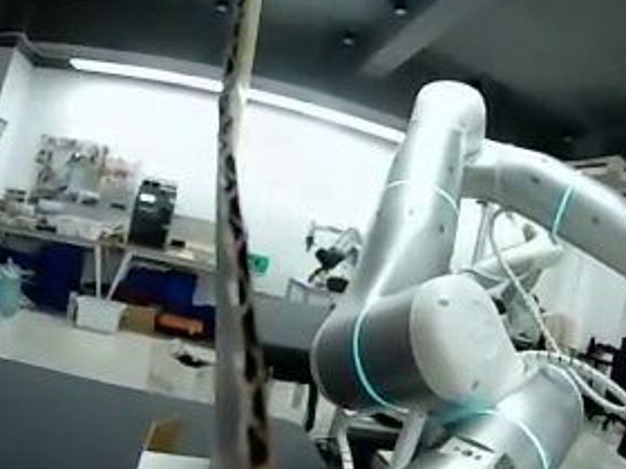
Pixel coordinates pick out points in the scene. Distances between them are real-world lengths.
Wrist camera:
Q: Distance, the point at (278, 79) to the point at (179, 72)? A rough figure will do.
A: 1.0 meters
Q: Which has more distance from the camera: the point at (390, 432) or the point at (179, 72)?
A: the point at (179, 72)
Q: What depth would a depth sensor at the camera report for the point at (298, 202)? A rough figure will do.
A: 4.8 meters
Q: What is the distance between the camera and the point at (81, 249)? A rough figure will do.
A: 4.1 meters
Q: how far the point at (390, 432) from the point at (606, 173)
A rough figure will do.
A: 3.7 meters
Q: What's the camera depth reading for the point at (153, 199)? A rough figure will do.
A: 4.3 meters
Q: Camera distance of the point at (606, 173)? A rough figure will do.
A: 4.1 meters
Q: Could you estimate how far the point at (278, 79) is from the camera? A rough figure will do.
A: 4.6 meters
